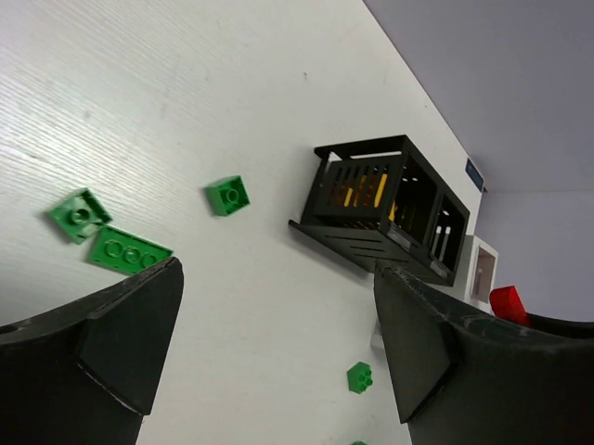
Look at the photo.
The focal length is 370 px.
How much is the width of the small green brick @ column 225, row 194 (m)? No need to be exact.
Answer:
0.04 m wide.
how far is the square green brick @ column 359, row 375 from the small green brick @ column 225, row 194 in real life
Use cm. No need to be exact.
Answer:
roughly 34 cm
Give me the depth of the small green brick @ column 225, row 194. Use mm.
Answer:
It's roughly 357 mm from the lens.
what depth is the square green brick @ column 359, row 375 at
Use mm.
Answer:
It's about 526 mm away.
